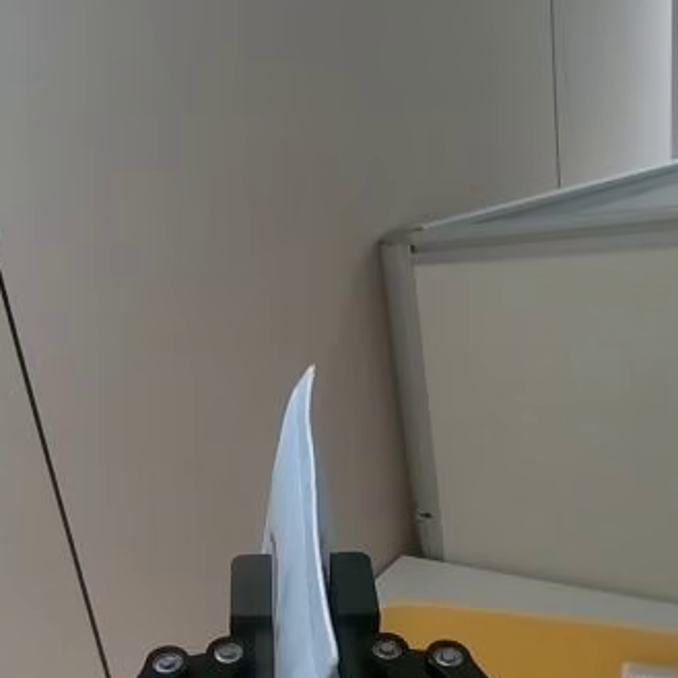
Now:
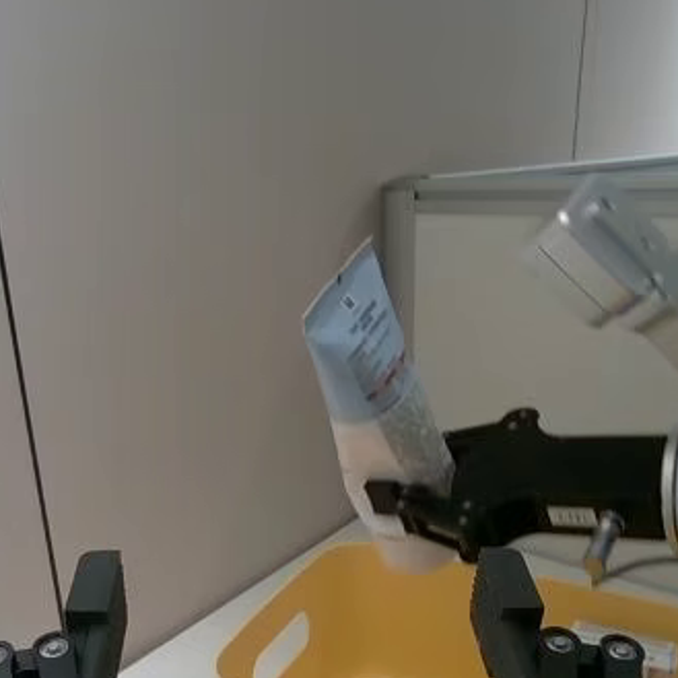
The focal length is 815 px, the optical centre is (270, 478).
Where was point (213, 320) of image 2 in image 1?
[230, 396]
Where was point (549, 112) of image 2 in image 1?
[530, 140]
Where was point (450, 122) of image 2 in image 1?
[436, 167]
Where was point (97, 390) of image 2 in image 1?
[127, 482]
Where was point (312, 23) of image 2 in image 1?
[294, 99]
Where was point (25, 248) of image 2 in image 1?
[45, 360]
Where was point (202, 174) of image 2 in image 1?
[205, 260]
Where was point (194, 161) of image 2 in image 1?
[196, 250]
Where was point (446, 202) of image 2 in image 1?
[443, 251]
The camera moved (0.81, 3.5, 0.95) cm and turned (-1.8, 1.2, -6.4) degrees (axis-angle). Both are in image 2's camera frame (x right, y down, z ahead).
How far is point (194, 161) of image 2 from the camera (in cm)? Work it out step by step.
In image 1: (196, 250)
Lens distortion: small
With the camera's turn undone = (196, 250) rotated by (1.8, -1.2, 6.4) degrees = (206, 214)
Shift in y = 214 - 161 = 53 px
Pixels from centre = 214 - 478 = -264 px
Depth = (focal length * move down - pixels from centre * move ahead) / shift = (815 * 3.5 - (-264) * 0.95) / 53 = (2852.5 - (-250.8)) / 53 = 3103.3 / 53 = 58.6 cm
